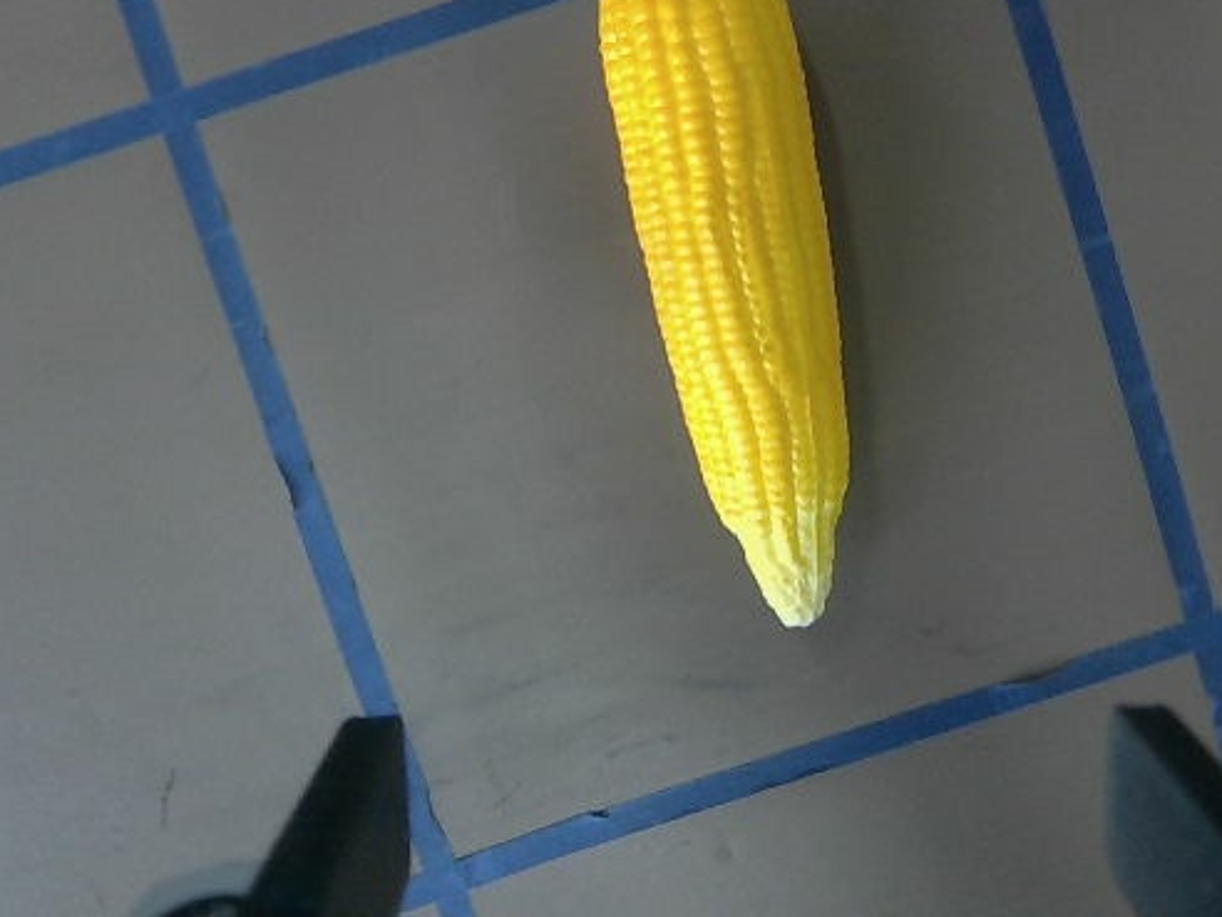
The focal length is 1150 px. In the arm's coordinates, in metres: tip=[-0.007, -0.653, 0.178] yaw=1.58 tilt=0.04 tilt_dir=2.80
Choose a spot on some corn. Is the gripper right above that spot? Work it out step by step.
Corn: pixel (696, 33)
Going straight down, the gripper lands at: (692, 476)
Error right in the picture ≈ -0.001 m
Error up in the picture ≈ 0.120 m
Picture right, in the arm's axes = (cos(yaw), sin(yaw)) = (cos(1.58), sin(1.58)) = (-0.009, 1.000)
Picture up, in the arm's axes = (-sin(yaw), cos(yaw)) = (-1.000, -0.009)
Move = error right * picture right + error up * picture up = -0.001 * (-0.009, 1.000) + 0.120 * (-1.000, -0.009) = (-0.120, -0.002) m
Goal = tip + move = (-0.007, -0.653) + (-0.120, -0.002) = (-0.127, -0.655) m
Length of the move = sqrt((-0.120)^2 + (-0.002)^2) = 0.120 m
Lined up (within 0.02 m)? 0.120 >= 0.02, so no
